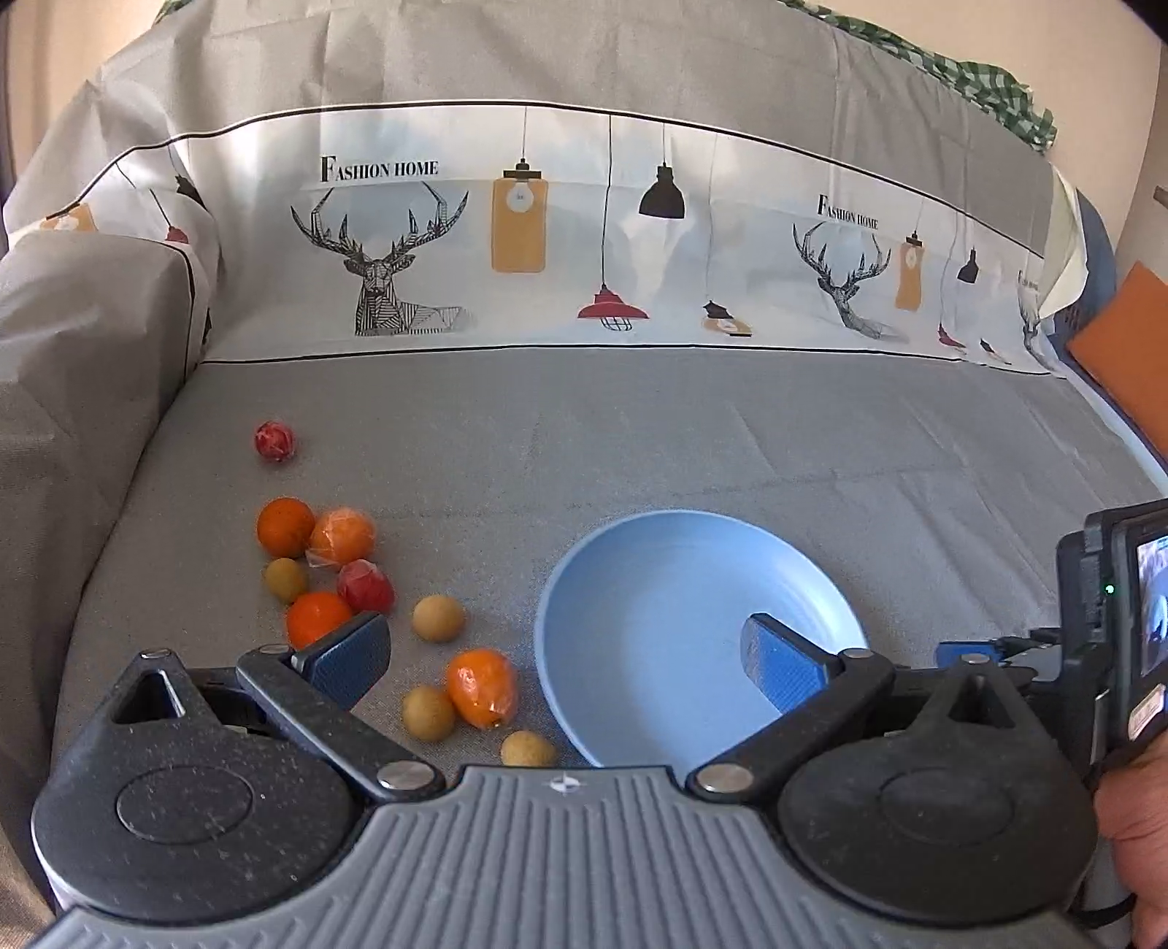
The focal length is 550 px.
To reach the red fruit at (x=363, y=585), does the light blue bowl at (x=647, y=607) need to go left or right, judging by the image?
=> Left
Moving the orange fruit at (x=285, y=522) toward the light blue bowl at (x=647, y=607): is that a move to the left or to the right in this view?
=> Right
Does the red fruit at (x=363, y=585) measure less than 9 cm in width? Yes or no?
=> Yes
